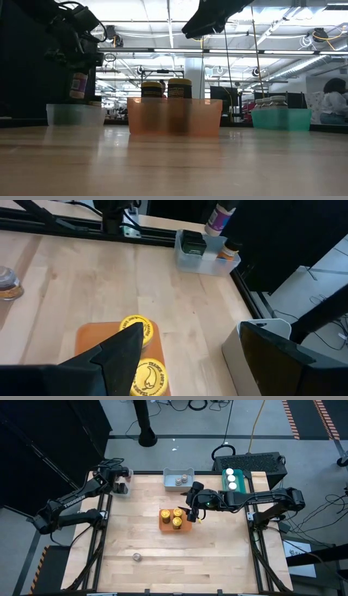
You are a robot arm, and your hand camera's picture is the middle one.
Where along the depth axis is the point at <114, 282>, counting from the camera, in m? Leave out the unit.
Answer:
0.427
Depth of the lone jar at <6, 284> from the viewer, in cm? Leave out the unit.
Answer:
31.0
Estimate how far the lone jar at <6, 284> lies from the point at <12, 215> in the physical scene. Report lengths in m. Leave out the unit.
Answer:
0.280
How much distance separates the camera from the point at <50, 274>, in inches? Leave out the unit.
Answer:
15.5
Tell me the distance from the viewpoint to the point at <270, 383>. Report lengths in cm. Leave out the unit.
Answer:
7.7
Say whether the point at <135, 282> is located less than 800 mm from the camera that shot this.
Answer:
yes
